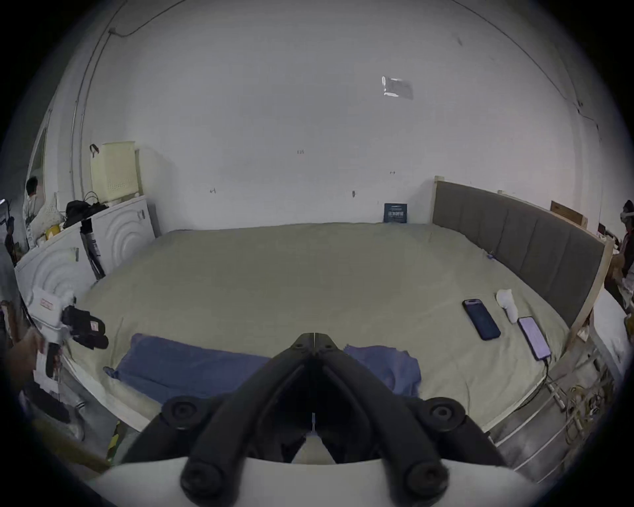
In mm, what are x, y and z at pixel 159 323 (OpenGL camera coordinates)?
(-441, -195, -378)

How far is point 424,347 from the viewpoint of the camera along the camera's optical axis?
1.083 ft

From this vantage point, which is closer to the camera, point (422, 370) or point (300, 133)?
point (422, 370)

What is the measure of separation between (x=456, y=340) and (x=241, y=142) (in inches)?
55.62

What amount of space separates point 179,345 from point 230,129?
1.24 metres

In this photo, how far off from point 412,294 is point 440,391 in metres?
0.30

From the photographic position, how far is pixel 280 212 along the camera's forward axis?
122.4cm

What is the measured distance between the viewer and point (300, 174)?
1123 millimetres

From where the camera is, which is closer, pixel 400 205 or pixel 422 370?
pixel 422 370

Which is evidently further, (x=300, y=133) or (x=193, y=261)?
(x=300, y=133)

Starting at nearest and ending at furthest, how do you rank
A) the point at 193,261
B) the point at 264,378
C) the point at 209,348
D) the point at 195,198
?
the point at 264,378 < the point at 209,348 < the point at 193,261 < the point at 195,198

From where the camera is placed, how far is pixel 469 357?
0.28 metres

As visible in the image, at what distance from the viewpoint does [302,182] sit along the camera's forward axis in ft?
3.76

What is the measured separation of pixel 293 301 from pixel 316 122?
3.500ft

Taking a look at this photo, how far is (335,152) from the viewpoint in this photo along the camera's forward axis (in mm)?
1069

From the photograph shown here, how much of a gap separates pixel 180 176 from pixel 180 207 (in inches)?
9.52

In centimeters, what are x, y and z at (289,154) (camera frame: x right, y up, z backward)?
(-17.7, 62.8, -106.9)

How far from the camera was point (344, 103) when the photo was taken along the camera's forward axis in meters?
0.93

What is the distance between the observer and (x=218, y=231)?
1130 mm

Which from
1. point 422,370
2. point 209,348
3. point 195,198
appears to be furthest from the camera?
point 195,198

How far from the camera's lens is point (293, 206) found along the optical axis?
1211 millimetres

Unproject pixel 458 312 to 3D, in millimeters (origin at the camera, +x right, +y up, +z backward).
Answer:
(386, -161, -403)

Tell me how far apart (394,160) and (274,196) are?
2.751ft
